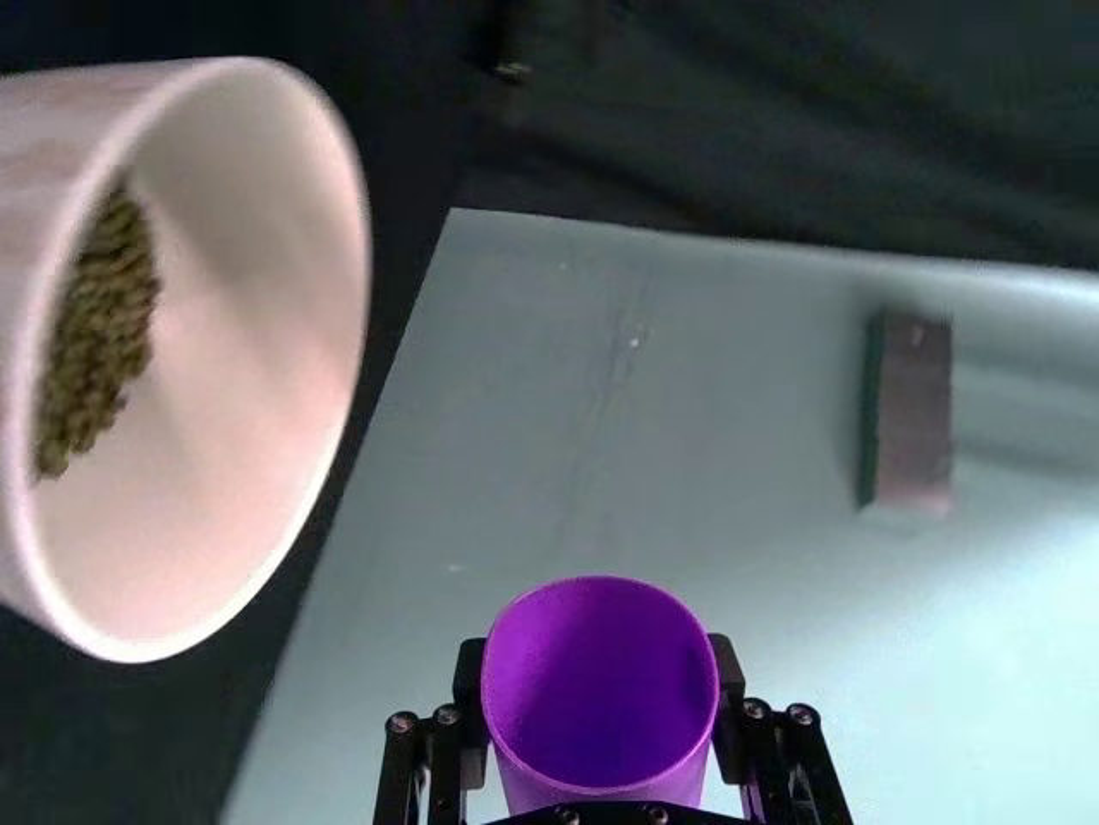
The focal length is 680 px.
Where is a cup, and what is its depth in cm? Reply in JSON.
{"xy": [131, 554], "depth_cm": 17.2}
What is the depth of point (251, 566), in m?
0.186
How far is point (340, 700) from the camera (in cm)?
67.9
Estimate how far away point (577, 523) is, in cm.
75.2
